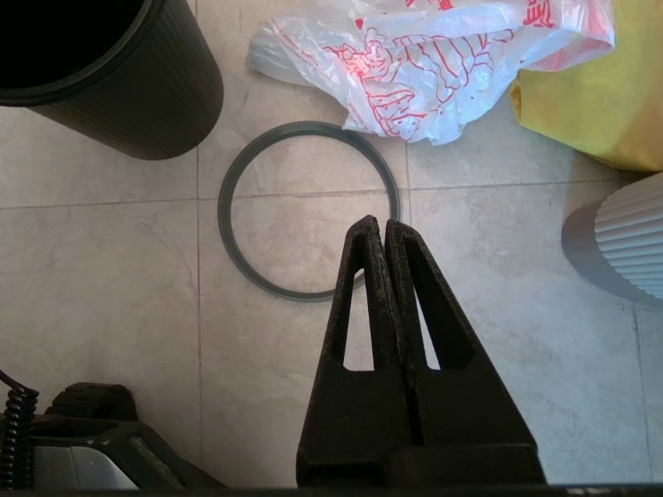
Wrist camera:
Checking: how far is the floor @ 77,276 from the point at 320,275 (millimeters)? 346
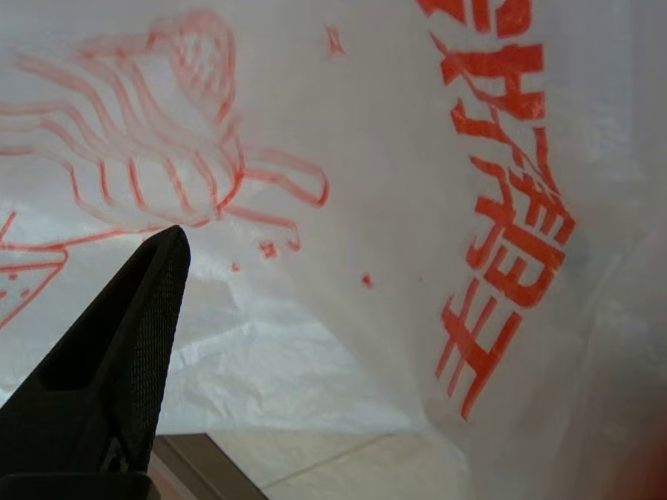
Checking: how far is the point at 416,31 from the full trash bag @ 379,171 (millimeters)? 60
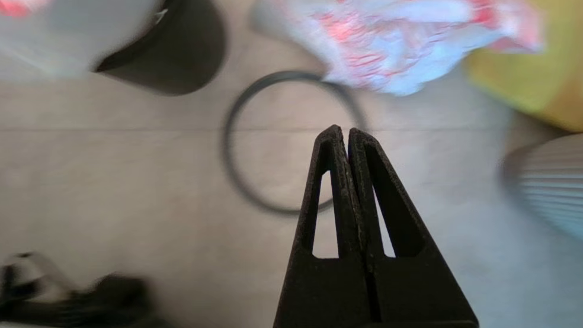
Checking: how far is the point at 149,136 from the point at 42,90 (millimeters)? 217
